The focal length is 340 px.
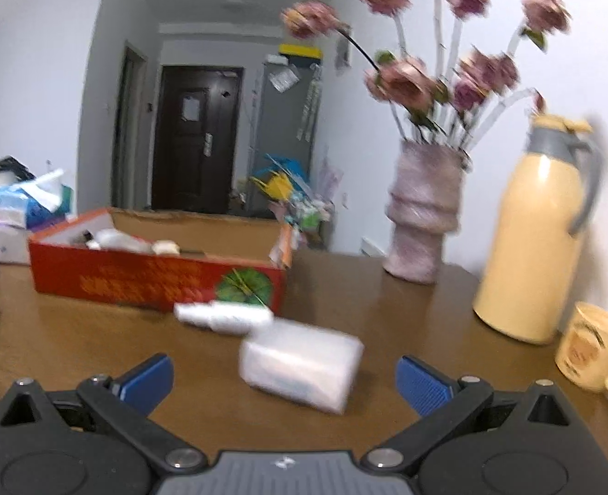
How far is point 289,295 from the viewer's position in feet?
1.506

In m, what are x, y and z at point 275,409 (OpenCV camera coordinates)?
(-0.021, 0.122, 0.239)

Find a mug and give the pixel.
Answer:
(599, 349)

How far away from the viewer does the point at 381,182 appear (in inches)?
58.00

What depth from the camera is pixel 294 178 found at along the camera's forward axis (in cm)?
255.2

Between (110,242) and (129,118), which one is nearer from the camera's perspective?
(110,242)

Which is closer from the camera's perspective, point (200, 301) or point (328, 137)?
point (200, 301)

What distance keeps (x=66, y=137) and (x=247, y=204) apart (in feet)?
5.818

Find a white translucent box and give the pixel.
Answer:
(301, 370)

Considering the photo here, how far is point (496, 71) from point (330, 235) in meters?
1.812

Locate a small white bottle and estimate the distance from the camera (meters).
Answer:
[223,317], 0.328 meters

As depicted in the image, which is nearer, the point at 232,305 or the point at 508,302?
the point at 232,305

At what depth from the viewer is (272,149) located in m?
3.002

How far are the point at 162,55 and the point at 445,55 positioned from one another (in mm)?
4417

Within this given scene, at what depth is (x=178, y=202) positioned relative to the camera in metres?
4.629

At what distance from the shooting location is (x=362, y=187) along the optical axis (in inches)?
66.91

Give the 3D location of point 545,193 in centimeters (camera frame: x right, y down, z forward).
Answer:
(31.4, -7.7, 36.3)

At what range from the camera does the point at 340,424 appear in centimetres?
23.1

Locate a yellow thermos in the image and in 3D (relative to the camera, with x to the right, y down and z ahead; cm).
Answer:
(539, 234), at (30.6, -2.3, 37.0)

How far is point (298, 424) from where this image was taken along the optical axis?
0.742 feet

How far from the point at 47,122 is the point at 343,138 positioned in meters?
2.368
